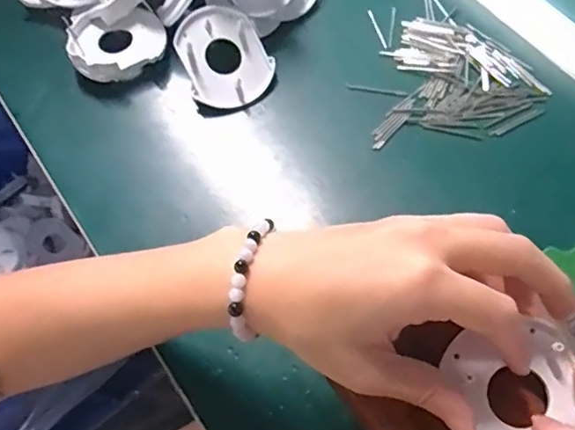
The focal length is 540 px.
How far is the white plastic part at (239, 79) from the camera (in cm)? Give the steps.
Opposite edges: (206, 5), (243, 107)
Actual span ≈ 7.7 cm
Apparent span = √((243 - 206)² + (107 - 5)²) = 109 px
Distance = focal length · actual span / apparent span = 540 · 7.7 / 109 = 38.1 cm
